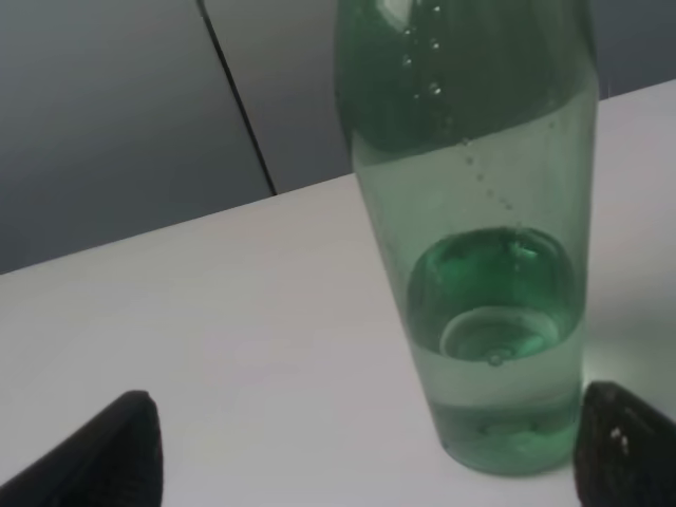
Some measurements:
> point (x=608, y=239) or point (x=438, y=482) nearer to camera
point (x=438, y=482)
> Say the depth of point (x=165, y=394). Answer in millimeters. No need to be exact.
309
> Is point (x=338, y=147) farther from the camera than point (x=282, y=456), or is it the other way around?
point (x=338, y=147)
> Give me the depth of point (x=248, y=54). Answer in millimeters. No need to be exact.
492
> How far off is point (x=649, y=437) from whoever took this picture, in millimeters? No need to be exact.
96
